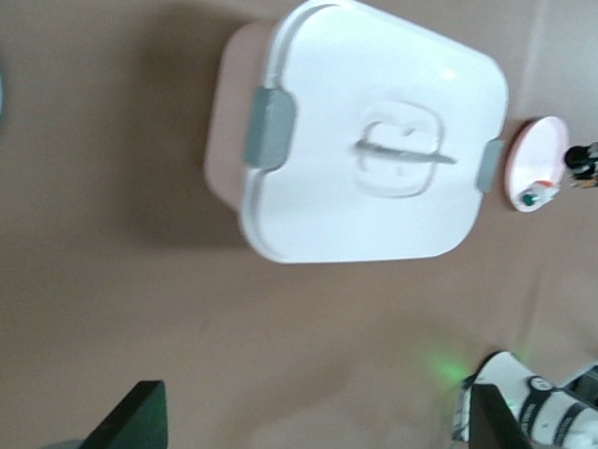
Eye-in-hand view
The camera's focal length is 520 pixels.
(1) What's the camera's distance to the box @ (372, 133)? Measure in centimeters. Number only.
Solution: 48.7
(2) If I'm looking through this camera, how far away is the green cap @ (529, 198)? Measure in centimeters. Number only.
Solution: 95.9
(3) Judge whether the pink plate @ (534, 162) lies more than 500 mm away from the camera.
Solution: Yes.
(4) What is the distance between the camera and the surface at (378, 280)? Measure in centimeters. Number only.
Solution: 79.5
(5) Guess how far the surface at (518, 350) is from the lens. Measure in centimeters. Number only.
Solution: 115.2
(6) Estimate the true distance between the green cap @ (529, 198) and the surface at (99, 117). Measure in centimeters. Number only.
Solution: 78.5
